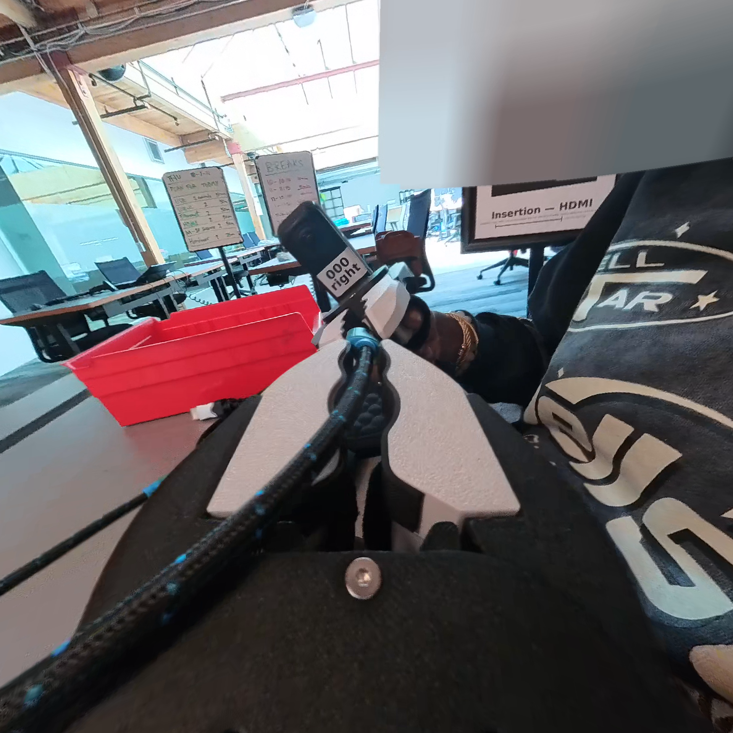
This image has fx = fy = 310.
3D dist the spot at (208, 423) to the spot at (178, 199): 141.7 cm.
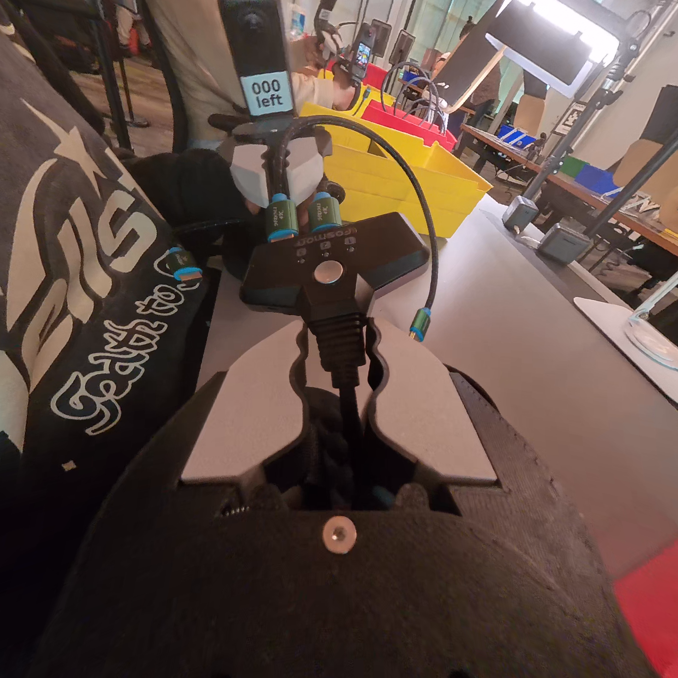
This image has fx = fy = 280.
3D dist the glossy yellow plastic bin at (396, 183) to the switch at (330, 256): 34.3 cm.
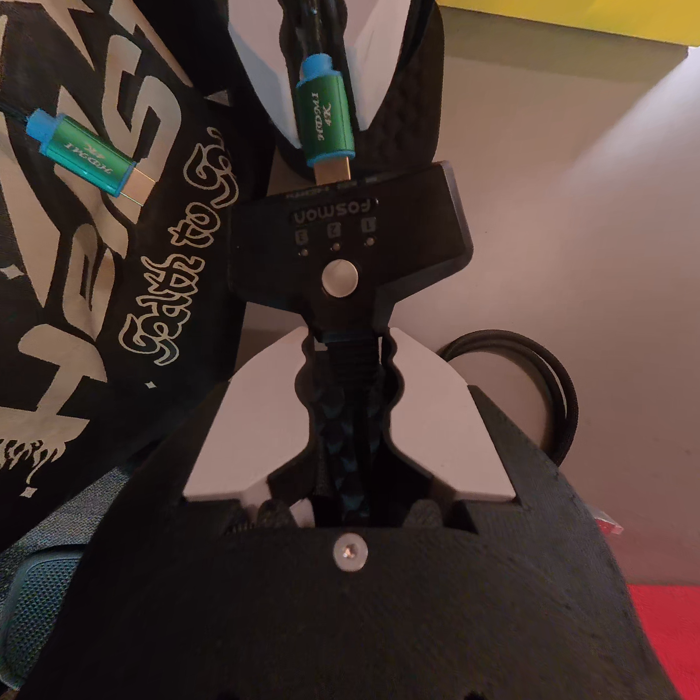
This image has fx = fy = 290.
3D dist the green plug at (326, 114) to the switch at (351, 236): 4.3 cm.
